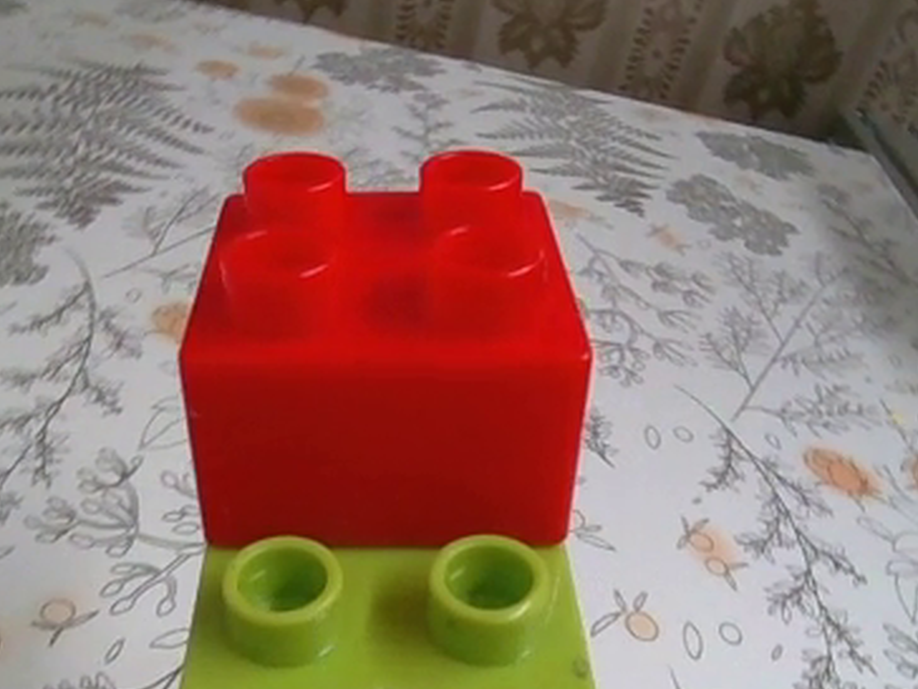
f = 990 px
Does the red lego brick seen at (384, 357) have a width above 0.8 inches? (Y/N)

Y

The lime green brick seen at (311, 634) stays where it is. Does the red lego brick seen at (384, 357) need to move up or down in the image to get there?

Down

which way should the lime green brick seen at (311, 634) move sideways to be horizontally centered in the image? one word please.

Right

